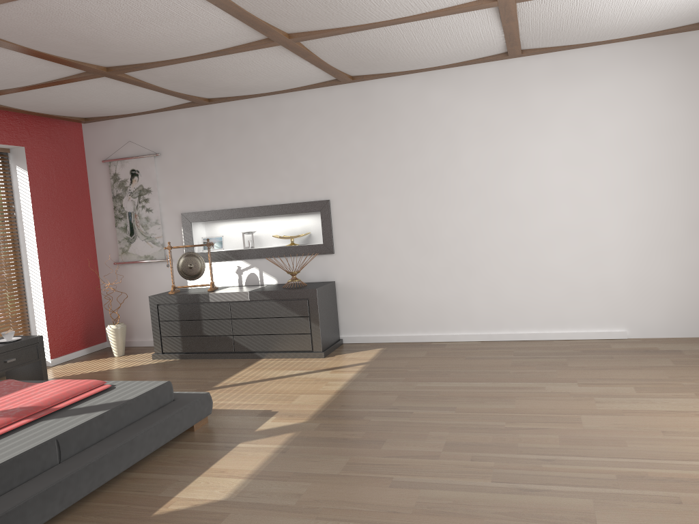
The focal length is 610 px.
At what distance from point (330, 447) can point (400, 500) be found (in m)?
0.72

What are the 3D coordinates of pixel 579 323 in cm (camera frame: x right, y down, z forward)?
(195, 52, 513)

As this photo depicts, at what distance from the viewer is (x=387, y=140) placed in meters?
5.47

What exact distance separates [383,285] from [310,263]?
0.75 metres

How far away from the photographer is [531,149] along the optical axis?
201 inches

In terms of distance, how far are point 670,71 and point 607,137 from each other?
66 centimetres

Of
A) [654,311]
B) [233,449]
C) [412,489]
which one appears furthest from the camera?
[654,311]

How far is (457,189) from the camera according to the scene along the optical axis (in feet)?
17.5

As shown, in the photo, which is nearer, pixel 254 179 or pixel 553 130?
pixel 553 130

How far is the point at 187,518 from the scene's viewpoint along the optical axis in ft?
8.32

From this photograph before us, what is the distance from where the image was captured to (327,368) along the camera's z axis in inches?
192

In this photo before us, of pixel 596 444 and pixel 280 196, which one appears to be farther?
pixel 280 196

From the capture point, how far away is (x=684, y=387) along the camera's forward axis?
3683 millimetres

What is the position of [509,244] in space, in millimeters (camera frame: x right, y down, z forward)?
(1386, -151, 5240)

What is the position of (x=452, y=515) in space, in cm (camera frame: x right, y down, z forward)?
(41, 100, 238)

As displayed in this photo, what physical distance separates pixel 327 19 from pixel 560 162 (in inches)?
98.5

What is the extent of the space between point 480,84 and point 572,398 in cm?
280

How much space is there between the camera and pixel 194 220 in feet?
20.1

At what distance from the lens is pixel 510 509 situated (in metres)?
2.39

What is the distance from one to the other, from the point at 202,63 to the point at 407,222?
7.35 feet

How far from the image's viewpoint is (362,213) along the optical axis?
5.60 meters

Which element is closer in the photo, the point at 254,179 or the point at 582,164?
the point at 582,164

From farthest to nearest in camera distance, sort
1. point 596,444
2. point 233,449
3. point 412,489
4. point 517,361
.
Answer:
point 517,361 > point 233,449 > point 596,444 > point 412,489
